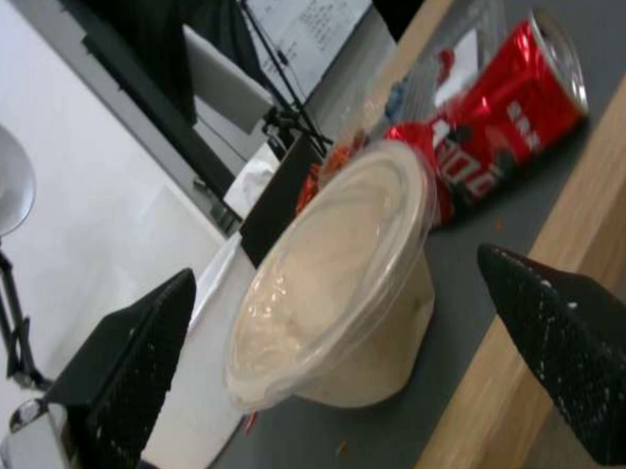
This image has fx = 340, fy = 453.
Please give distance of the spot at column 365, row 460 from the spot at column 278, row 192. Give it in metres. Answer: 0.519 m
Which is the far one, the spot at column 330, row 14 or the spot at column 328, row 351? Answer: The spot at column 330, row 14
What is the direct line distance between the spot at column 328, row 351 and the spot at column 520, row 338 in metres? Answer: 0.060 m
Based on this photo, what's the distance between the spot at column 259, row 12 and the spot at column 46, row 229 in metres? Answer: 2.207 m
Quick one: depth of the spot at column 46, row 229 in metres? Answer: 0.645 m
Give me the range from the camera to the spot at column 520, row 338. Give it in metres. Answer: 0.099 m
